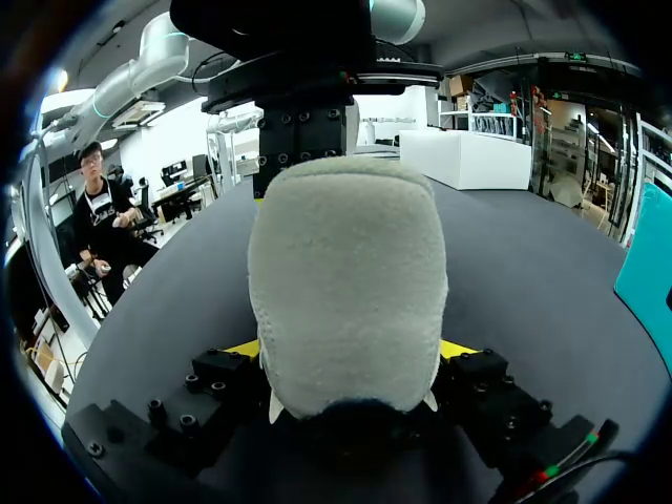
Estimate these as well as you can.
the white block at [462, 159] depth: 42.3 centimeters
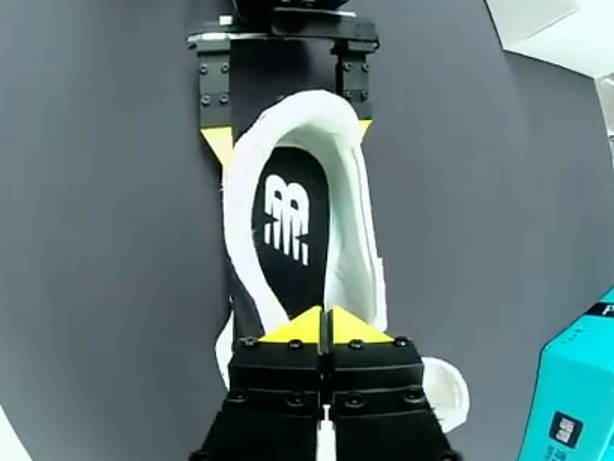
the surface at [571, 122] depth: 33.1 centimeters
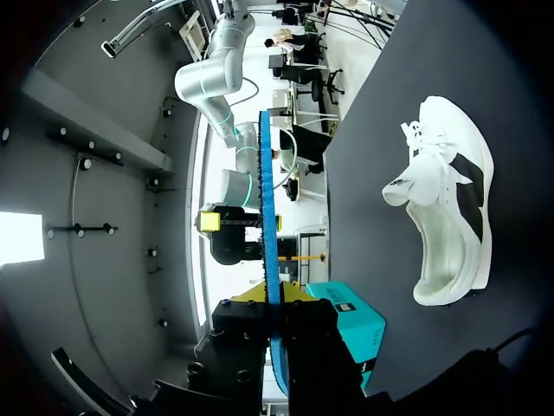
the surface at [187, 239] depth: 290.9 centimeters
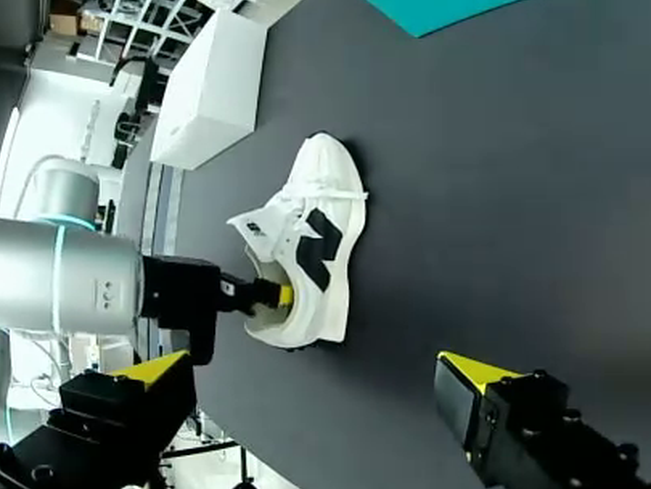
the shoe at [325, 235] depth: 41.5 centimeters
